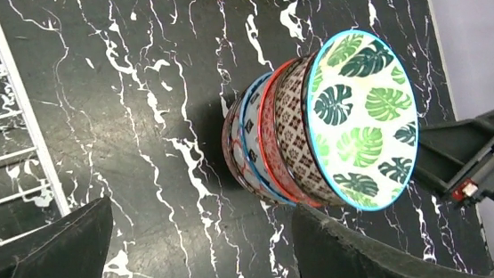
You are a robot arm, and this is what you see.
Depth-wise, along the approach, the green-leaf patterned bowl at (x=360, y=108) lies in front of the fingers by 5 in.
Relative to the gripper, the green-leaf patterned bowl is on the right.
